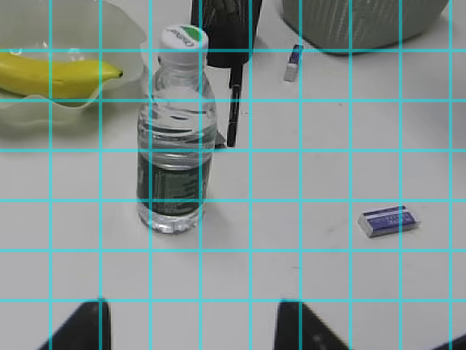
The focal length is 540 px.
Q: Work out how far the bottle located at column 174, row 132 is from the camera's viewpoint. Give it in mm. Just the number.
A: 374
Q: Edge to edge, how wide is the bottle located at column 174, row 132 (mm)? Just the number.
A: 57
